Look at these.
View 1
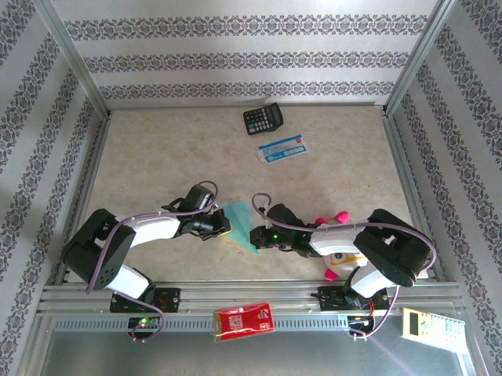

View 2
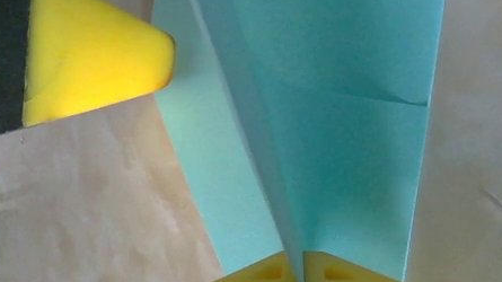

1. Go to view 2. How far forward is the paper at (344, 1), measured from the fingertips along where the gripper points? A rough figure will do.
0.04 metres.
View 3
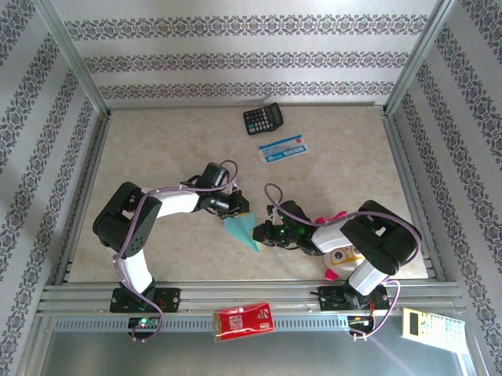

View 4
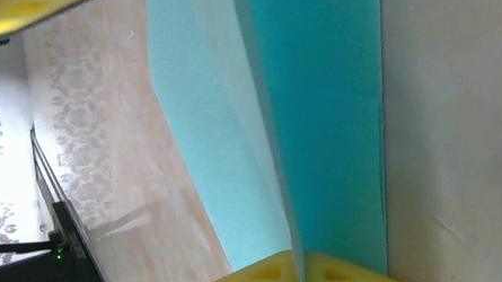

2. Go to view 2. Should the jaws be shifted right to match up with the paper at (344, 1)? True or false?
True.
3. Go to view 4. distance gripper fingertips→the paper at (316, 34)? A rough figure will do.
0.05 metres.
